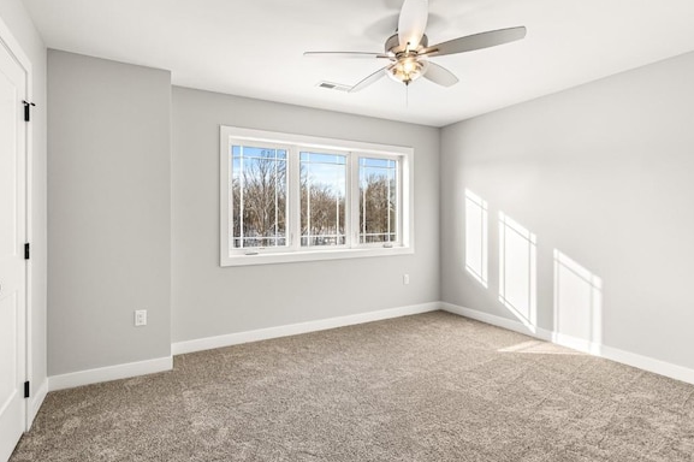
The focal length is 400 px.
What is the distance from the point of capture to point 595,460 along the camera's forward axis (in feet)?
6.80

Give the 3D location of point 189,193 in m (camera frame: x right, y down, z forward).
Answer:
(-1.49, -0.36, 3.71)

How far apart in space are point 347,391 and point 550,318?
2386mm

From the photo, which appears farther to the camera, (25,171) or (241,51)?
(241,51)

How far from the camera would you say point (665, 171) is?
125 inches

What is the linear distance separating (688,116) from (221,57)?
11.8ft

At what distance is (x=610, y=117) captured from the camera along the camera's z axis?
352cm

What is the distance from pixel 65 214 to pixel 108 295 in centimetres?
68

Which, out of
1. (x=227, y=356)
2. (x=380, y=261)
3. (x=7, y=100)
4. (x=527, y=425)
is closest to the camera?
(x=7, y=100)

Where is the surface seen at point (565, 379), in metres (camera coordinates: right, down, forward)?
(1.69, 1.15, 3.10)

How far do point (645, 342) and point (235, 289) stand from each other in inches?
144

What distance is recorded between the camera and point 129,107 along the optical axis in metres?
3.13

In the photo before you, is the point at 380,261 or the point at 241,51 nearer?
the point at 241,51

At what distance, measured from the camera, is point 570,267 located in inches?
152

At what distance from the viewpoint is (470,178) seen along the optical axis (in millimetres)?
4946

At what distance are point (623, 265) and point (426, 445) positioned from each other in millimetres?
2491

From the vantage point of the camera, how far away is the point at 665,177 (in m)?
3.18

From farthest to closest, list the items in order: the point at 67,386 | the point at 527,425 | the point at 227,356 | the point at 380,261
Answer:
the point at 380,261, the point at 227,356, the point at 67,386, the point at 527,425

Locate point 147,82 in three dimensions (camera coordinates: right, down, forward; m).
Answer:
(-1.64, -1.22, 3.21)

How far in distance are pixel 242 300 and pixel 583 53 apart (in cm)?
364

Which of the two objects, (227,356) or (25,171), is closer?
(25,171)

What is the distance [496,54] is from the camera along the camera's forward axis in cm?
302

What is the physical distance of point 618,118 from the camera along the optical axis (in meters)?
3.46
